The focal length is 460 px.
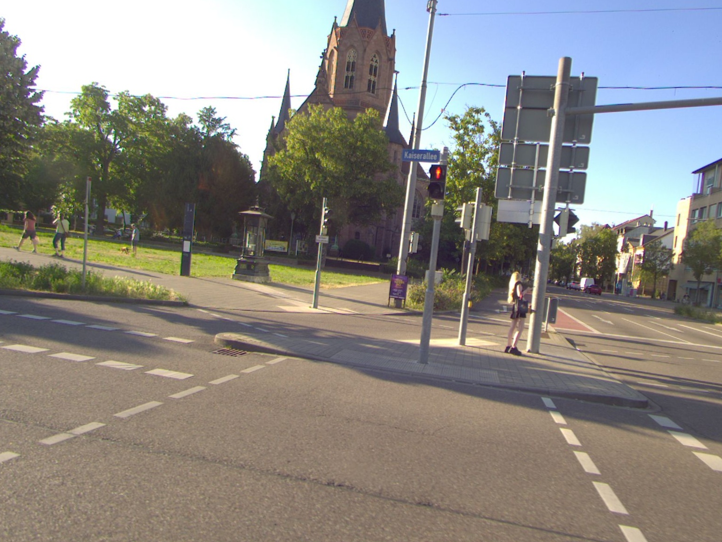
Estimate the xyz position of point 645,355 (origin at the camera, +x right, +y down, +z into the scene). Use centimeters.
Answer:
(763, 219, 1186)

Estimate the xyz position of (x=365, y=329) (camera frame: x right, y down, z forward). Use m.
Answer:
(0.13, 1.44, 11.79)

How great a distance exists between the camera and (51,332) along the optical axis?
7507 millimetres

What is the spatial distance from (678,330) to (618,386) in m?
17.0

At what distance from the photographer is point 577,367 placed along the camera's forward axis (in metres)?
9.20

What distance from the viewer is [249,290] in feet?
57.8

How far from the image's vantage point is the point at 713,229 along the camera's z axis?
53.9 meters

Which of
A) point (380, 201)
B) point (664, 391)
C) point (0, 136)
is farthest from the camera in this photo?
point (380, 201)

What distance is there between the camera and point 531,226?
10540 mm

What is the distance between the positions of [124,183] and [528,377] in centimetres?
5718

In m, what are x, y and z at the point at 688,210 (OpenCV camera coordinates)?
(51.60, -9.26, 69.58)

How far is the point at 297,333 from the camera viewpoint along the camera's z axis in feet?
33.1

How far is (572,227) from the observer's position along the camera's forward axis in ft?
33.5

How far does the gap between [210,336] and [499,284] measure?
172 feet

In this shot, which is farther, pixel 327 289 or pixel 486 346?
pixel 327 289

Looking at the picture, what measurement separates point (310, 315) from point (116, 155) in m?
53.7

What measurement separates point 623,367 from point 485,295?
2457cm

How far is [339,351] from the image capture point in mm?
8057

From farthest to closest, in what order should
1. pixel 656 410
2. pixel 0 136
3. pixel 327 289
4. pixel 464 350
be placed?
pixel 327 289 > pixel 0 136 > pixel 464 350 > pixel 656 410

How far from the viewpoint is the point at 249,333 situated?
9330 millimetres

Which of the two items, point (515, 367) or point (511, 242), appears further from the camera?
point (511, 242)

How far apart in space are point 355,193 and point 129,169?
29.3m

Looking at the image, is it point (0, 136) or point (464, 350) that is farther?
point (0, 136)
